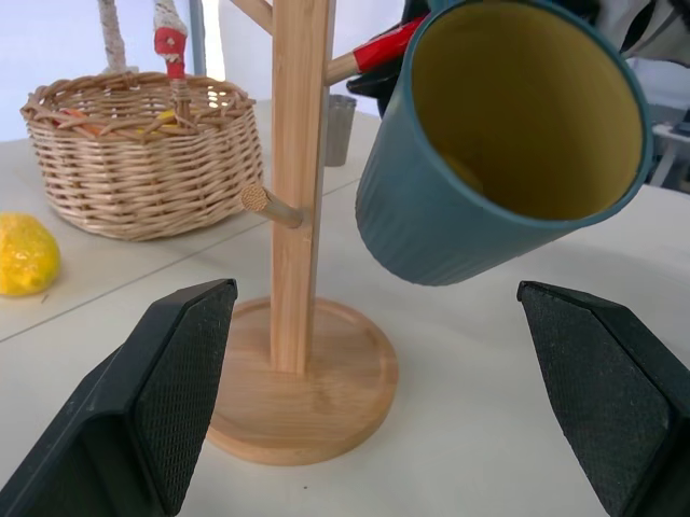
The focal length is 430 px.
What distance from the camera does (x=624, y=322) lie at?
0.239 ft

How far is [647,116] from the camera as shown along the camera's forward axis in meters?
0.12

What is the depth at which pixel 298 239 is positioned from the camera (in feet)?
0.66

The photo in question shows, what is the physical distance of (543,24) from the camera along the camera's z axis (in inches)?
5.27

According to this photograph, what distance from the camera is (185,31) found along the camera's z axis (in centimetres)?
31.1

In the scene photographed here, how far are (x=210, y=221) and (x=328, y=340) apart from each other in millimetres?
179

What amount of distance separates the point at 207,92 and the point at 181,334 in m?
0.46

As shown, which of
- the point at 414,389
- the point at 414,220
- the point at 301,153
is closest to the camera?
the point at 414,220

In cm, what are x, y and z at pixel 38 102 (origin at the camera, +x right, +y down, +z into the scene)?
(-26.3, -13.5, 36.2)

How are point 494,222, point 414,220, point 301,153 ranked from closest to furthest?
1. point 494,222
2. point 414,220
3. point 301,153

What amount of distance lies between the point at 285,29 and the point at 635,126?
0.395ft

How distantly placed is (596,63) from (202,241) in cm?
32.4

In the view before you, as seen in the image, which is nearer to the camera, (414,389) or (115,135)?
(414,389)

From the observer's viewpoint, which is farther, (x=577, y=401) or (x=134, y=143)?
(x=134, y=143)

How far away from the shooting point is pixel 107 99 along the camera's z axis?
44.5 centimetres

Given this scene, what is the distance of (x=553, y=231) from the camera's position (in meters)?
0.11

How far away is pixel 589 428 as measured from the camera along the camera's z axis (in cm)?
7.4

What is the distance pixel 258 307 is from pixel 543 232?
0.700 feet

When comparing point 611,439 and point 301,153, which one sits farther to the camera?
point 301,153

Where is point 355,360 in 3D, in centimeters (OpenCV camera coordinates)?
(0.6, 6.1, 25.9)

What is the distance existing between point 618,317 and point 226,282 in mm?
79

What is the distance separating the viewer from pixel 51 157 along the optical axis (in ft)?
1.13

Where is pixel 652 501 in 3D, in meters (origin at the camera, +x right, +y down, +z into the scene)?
(0.046, 0.036, 0.063)
